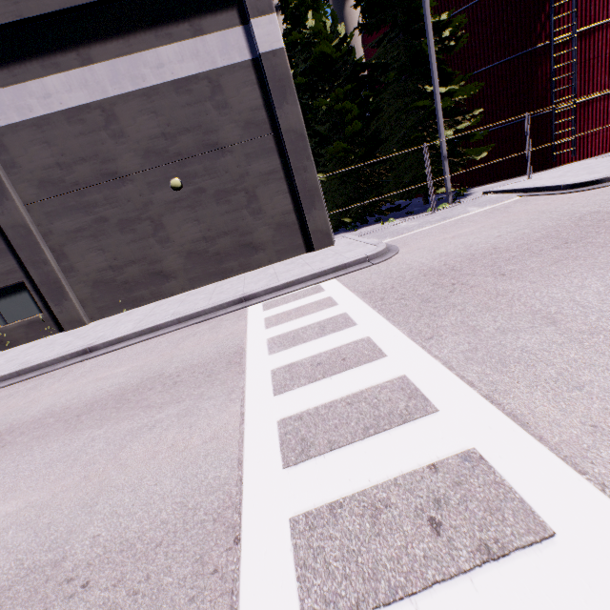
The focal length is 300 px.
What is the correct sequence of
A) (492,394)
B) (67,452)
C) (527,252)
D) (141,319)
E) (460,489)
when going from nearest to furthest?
(460,489)
(492,394)
(67,452)
(527,252)
(141,319)

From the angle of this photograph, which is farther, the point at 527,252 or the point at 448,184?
the point at 448,184

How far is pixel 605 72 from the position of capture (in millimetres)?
15461

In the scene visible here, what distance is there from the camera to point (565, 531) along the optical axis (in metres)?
2.15

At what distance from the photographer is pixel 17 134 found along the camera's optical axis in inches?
424

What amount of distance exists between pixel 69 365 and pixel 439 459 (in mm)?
10340

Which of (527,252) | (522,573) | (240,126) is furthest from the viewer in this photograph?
(240,126)

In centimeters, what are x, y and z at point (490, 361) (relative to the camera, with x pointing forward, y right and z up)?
(400, 243, -74)

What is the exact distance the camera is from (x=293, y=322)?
722 centimetres

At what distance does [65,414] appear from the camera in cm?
616

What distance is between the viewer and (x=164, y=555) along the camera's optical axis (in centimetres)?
282

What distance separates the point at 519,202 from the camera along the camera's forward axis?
12.2 metres

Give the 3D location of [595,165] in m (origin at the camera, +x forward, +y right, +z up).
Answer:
(13.51, 12.85, 6.18)

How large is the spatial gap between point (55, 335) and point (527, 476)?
626 inches

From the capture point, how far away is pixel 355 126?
1570cm

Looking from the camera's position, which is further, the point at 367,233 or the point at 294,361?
the point at 367,233

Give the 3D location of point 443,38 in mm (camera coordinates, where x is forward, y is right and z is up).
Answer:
(15031, 6835, 13129)

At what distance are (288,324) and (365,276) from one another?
3.04 m

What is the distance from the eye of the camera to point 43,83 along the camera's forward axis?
412 inches

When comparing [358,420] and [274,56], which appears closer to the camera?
[358,420]

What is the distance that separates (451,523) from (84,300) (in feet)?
48.3

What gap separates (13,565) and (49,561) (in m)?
0.45

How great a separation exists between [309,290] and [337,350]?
4.08m
